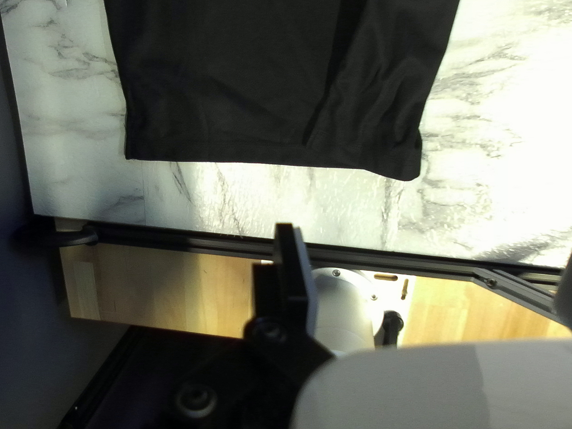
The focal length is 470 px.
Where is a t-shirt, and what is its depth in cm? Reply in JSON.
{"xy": [269, 81], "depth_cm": 49.7}
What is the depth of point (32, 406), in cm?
69.6
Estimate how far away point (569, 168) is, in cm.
47.5
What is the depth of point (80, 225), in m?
0.625
